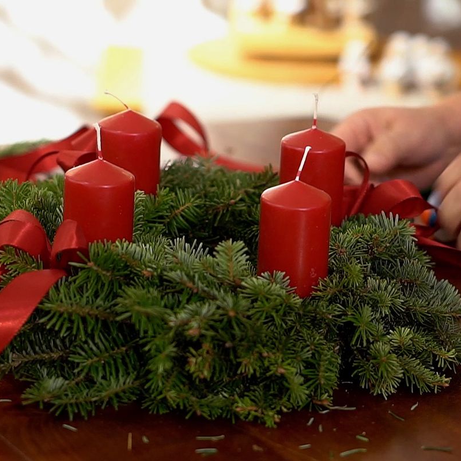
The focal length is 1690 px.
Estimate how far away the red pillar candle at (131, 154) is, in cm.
154.9
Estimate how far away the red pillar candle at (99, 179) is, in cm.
140.0
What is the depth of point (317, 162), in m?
1.52
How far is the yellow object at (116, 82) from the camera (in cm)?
573.8
